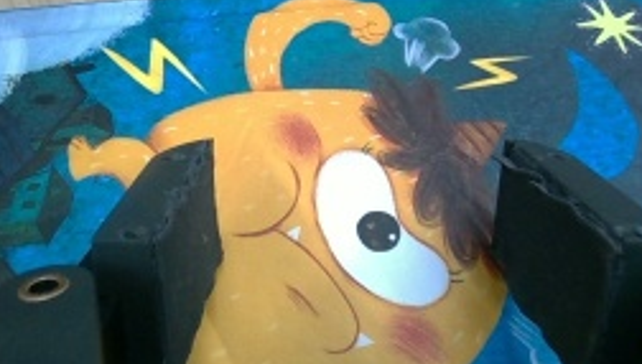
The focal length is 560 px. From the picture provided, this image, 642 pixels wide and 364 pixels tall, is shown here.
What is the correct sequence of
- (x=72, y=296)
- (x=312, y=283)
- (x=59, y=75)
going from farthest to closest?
1. (x=59, y=75)
2. (x=312, y=283)
3. (x=72, y=296)

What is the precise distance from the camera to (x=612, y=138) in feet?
0.395

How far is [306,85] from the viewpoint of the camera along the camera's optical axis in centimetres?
12.7

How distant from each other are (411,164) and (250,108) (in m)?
0.038

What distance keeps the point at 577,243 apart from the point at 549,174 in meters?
0.012

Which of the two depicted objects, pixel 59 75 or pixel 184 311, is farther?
pixel 59 75

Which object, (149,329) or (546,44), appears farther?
(546,44)

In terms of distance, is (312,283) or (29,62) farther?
(29,62)

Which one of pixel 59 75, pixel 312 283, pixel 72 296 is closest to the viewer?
pixel 72 296

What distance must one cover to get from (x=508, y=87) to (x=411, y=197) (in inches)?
1.47

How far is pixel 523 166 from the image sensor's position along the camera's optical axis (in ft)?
0.276

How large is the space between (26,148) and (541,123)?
112 mm

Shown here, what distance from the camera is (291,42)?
13.3 cm

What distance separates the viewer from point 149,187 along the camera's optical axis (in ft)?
0.256

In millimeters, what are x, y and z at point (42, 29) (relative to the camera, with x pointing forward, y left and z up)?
(135, 70, 38)

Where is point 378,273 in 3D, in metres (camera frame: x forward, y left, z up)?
(0.106, -0.011, -0.017)

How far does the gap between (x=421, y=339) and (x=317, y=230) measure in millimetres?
28

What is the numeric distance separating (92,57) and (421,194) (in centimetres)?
8.4

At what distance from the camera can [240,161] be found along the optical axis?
0.384 feet

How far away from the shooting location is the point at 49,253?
107mm

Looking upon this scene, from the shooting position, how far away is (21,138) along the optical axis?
119 mm

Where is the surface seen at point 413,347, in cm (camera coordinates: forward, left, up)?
(9.9, -1.6, -2.9)

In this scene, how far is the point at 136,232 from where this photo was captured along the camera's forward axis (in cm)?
6.8
